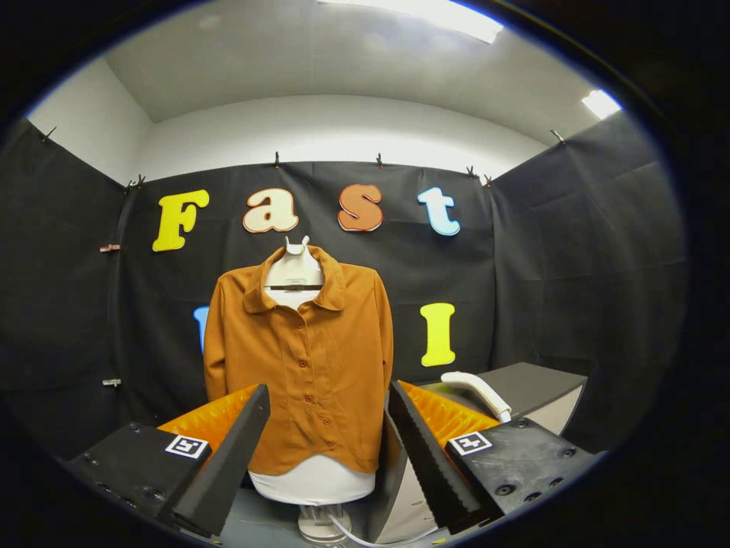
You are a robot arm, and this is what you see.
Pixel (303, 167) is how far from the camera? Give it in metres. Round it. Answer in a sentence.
The camera sees pixel (303, 167) at a depth of 1.06 m.
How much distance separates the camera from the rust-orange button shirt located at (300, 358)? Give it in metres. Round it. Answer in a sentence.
Measured from the camera, the rust-orange button shirt located at (300, 358) is 0.48 m away.
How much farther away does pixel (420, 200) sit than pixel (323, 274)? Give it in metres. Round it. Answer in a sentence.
The depth of pixel (420, 200) exceeds that of pixel (323, 274) by 0.58 m.
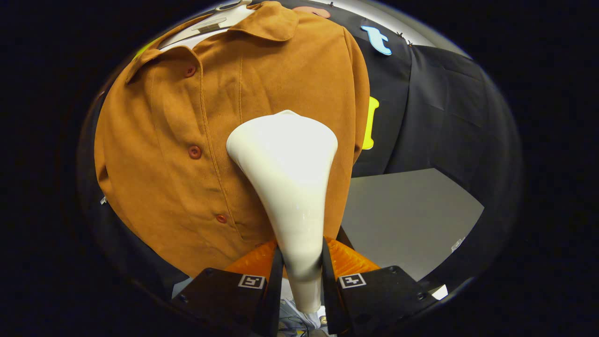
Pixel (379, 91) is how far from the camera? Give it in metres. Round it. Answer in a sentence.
The camera sees pixel (379, 91) at a depth of 0.60 m.
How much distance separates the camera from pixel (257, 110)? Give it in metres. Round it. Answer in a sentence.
Measured from the camera, pixel (257, 110) is 0.12 m away.
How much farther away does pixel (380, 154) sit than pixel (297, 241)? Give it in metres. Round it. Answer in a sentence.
The depth of pixel (380, 154) exceeds that of pixel (297, 241) by 0.73 m.
